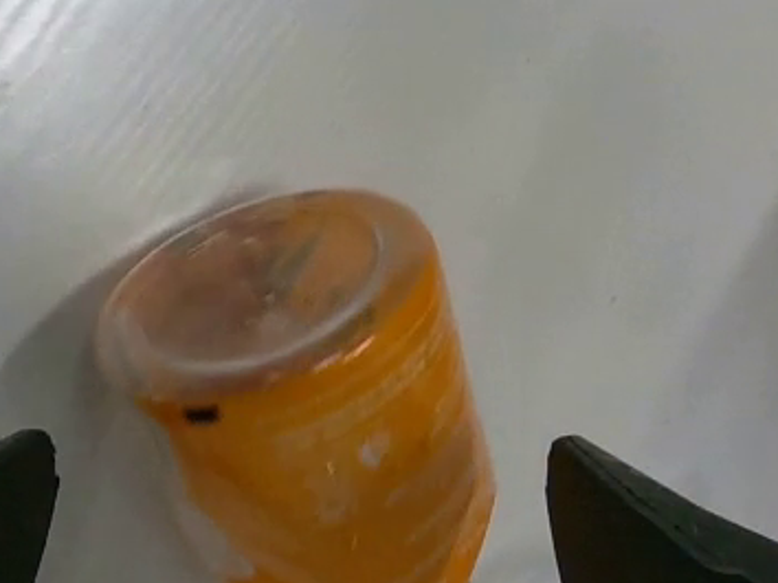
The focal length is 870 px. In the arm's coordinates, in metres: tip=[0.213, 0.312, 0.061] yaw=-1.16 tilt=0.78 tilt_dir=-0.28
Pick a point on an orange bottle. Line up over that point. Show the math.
Orange bottle: at (282, 335)
Going straight down, the gripper lands at: (295, 452)
Gap right in the image ≈ -0.001 m
Gap up in the image ≈ 0.021 m
Image right, in the arm's axes = (cos(yaw), sin(yaw)) = (cos(-1.16), sin(-1.16)) = (0.399, -0.917)
Image up, in the arm's axes = (-sin(yaw), cos(yaw)) = (0.917, 0.399)
Move = gap right × image right + gap up × image up = -0.001 × (0.399, -0.917) + 0.021 × (0.917, 0.399) = (0.019, 0.009) m
New position = tip + move = (0.213, 0.312) + (0.019, 0.009) = (0.232, 0.321) m
Distance to move = √(0.019² + 0.009²) = 0.021 m
Lined up to begin with (within 0.02 m)? 0.021 ≥ 0.02, so no
